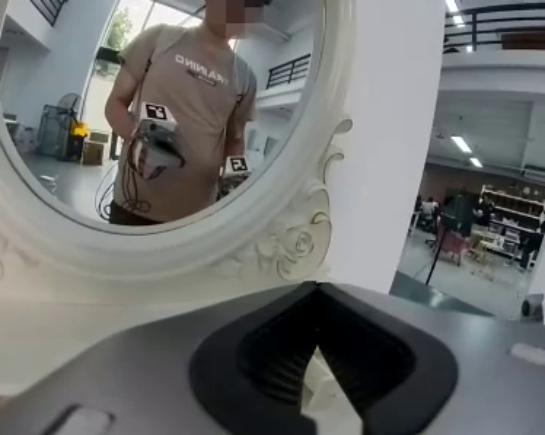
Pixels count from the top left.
**Question:** Ranking the spot at pixel (366, 216) and the spot at pixel (319, 204) by distance from the camera, which comes out farther?
[a] the spot at pixel (319, 204)
[b] the spot at pixel (366, 216)
**Answer:** b

**Question:** For this image, determine the depth of the spot at pixel (455, 74).
[a] 169.4cm
[b] 98.2cm
**Answer:** a

**Question:** Find the depth of the spot at pixel (382, 61).
[a] 36.1cm
[b] 63.1cm
**Answer:** a

